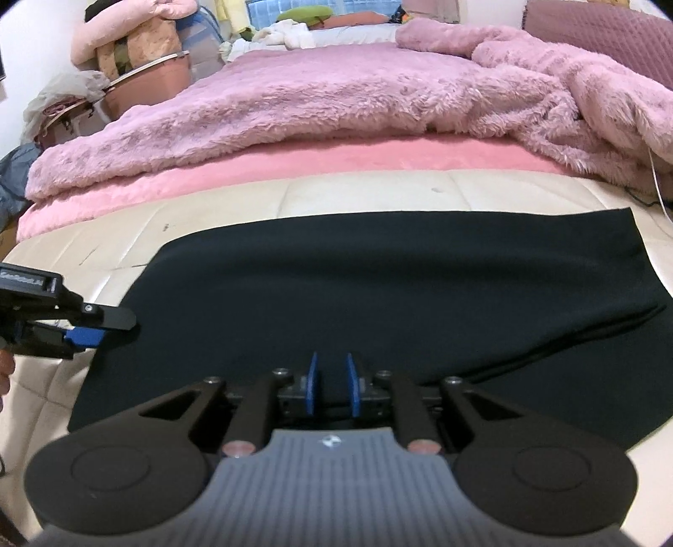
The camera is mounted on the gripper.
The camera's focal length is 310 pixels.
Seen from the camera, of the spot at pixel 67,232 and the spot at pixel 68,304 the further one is the spot at pixel 67,232.
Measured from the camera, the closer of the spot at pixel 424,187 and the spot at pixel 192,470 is the spot at pixel 192,470.
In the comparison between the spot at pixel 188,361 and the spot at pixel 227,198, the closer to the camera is the spot at pixel 188,361.
